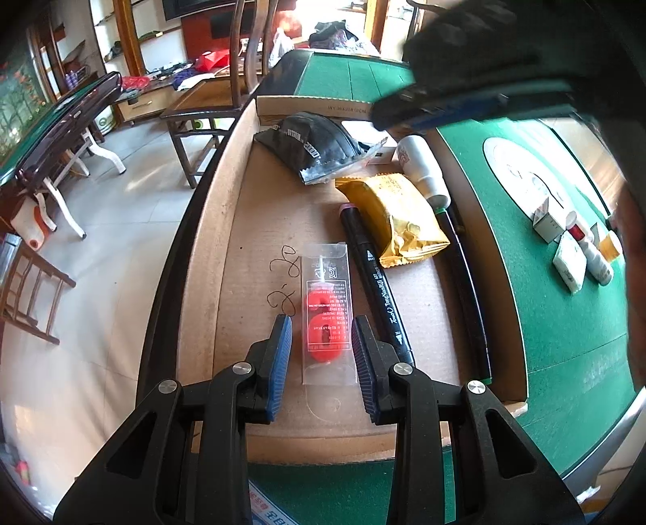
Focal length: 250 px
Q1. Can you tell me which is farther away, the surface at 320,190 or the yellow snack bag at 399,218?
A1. surface at 320,190

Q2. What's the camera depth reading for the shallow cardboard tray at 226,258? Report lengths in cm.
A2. 16.7

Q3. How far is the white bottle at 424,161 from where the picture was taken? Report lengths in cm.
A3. 19.4

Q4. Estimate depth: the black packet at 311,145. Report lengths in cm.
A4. 16.0

